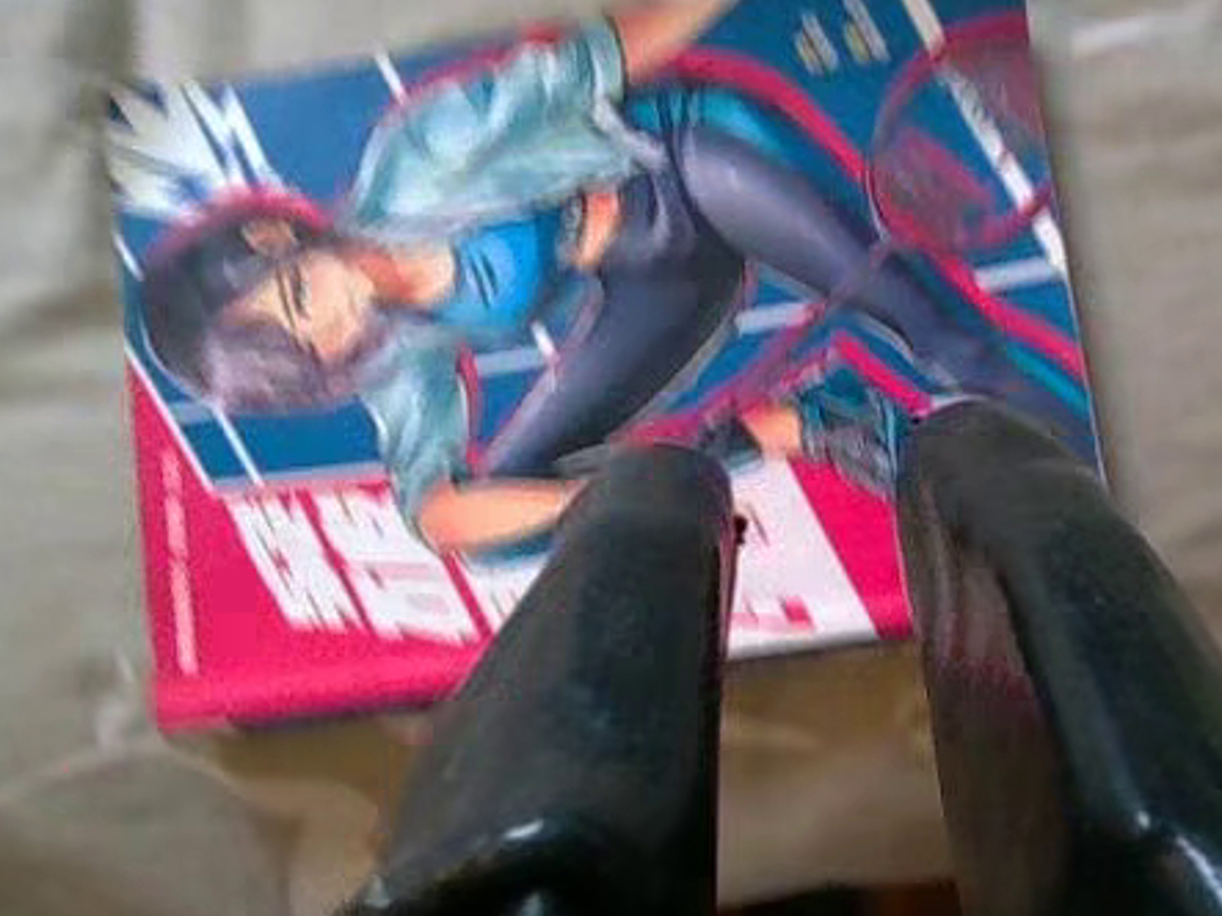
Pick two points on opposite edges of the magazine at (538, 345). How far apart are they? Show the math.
Real size: about 20.6 cm
Endpoints: (133, 405), (1069, 267)
Apparent size = sqrt((1069 - 133)^2 + (405 - 267)^2) = 946 px
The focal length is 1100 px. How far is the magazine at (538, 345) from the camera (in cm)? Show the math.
Distance from the camera = focal length * real size / apparent size = 1100 * 20.6 / 946 = 24.0 cm
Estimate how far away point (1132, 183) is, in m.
0.23
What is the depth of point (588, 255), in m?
0.24
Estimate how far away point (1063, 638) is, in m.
0.06
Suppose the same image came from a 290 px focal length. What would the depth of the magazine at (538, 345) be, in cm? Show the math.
Distance from the camera = focal length * real size / apparent size = 290 * 20.6 / 946 = 6.3 cm
